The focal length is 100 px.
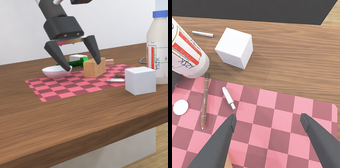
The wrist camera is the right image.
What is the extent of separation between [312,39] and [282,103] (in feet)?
0.456

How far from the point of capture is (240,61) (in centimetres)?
16.5

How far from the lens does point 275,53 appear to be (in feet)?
0.654

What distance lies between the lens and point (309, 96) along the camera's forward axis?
17.5 centimetres

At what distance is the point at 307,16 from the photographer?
55.2 cm

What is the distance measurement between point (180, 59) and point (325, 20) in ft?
4.565

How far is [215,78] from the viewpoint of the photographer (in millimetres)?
191

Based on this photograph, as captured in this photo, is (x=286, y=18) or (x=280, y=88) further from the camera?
(x=286, y=18)

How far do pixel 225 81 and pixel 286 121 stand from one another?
12.4 cm

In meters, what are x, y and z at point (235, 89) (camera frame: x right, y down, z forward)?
(-0.036, 0.009, 0.183)

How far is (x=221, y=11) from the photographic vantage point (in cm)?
58.3

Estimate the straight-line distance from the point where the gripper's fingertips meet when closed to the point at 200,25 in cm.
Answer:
23.5

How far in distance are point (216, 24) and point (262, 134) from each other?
0.233 meters

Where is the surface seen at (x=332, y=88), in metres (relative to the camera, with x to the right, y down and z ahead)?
(0.130, 0.008, 0.177)

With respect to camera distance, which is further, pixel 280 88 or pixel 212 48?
pixel 212 48

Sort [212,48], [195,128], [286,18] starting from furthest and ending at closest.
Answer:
[286,18]
[212,48]
[195,128]

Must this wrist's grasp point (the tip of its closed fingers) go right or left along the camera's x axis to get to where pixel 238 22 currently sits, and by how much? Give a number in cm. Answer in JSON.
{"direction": "left", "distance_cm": 5.1}

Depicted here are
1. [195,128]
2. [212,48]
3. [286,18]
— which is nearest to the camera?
[195,128]

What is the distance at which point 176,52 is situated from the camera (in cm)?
12.8

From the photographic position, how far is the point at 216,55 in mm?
204

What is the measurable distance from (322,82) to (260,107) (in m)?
0.117

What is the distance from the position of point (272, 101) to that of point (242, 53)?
9.1 centimetres

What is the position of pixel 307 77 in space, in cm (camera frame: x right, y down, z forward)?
(9.1, -1.2, 18.5)

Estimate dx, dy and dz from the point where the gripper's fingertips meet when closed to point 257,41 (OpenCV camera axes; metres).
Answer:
(-0.011, -0.124, 0.083)

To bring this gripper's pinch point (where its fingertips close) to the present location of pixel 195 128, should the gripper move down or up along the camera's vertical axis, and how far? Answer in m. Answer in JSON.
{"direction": "down", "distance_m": 0.033}

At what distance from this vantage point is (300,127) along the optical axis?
163mm

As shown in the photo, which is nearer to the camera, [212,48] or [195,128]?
[195,128]
